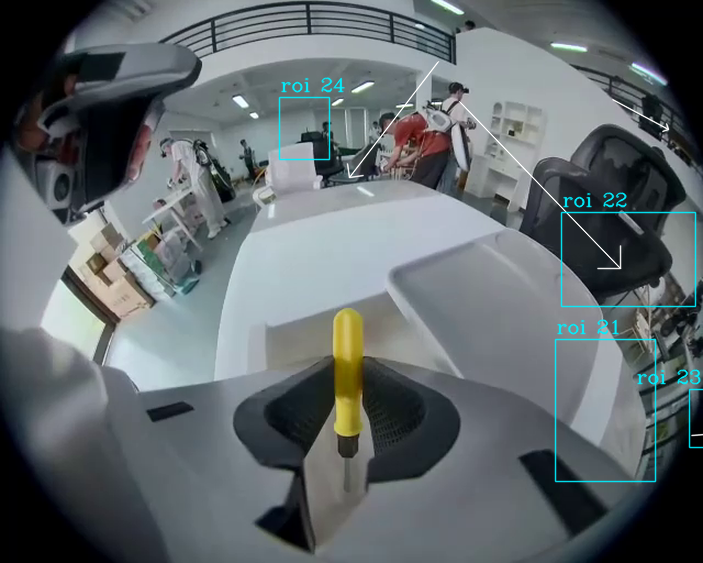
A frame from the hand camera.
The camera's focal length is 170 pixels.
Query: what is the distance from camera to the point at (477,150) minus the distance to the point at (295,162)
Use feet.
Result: 3ft.
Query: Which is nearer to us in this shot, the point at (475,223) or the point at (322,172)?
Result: The point at (475,223).
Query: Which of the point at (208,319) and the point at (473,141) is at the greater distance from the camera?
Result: The point at (473,141).
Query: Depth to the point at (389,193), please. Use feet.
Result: 2ft.
